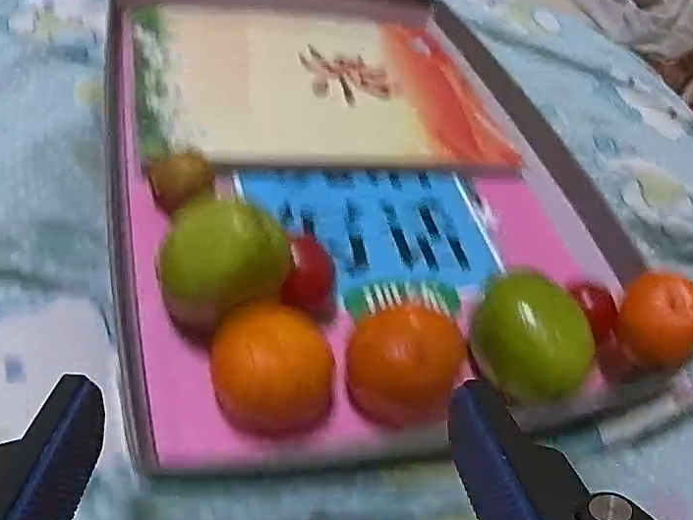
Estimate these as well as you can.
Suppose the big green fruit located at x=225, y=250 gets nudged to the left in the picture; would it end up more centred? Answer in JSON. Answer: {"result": "no"}
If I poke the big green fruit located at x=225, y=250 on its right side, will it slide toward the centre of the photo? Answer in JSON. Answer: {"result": "no"}
